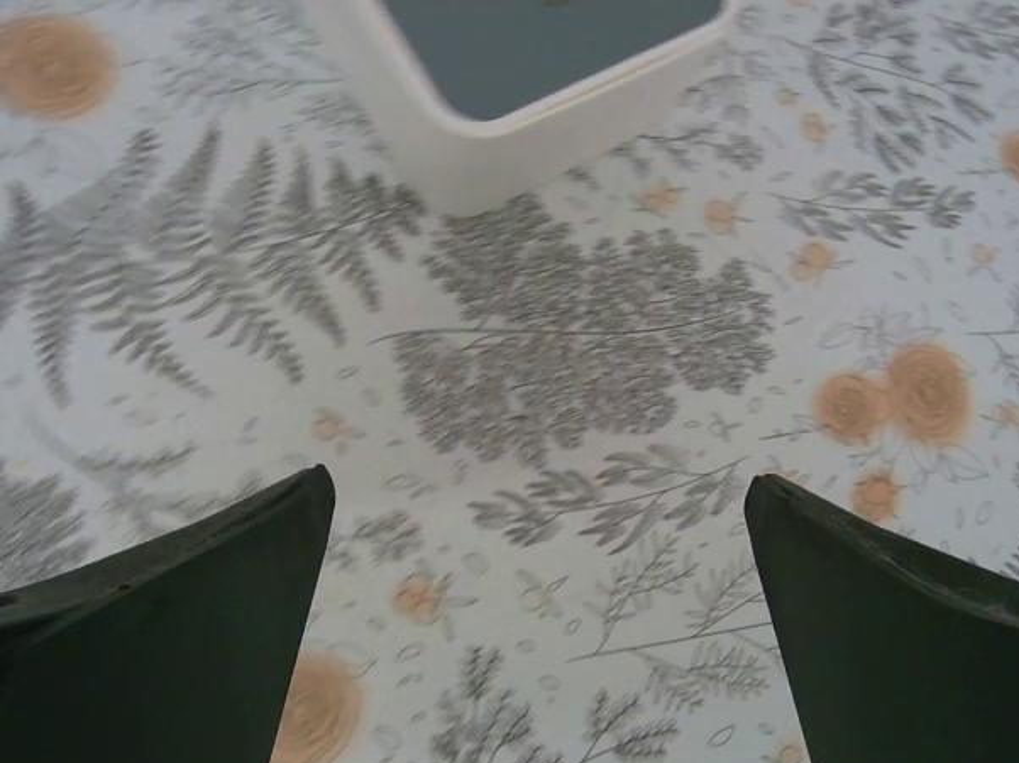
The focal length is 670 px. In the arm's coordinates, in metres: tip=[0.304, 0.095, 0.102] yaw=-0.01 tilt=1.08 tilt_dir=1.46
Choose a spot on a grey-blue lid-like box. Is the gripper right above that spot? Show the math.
Grey-blue lid-like box: pixel (542, 51)
Spot straight below the gripper: (490, 507)
Gap right in the picture ≈ 0.007 m
Gap up in the picture ≈ 0.139 m
Picture right, in the arm's axes = (cos(yaw), sin(yaw)) = (cos(-0.01), sin(-0.01)) = (1.000, -0.010)
Picture up, in the arm's axes = (-sin(yaw), cos(yaw)) = (0.010, 1.000)
Move = gap right × picture right + gap up × picture up = 0.007 × (1.000, -0.010) + 0.139 × (0.010, 1.000) = (0.008, 0.139) m
Goal = tip + move = (0.304, 0.095) + (0.008, 0.139) = (0.312, 0.234) m
Length of the move = √(0.008² + 0.139²) = 0.139 m
Lined up (within 0.02 m)? 0.139 ≥ 0.02, so no
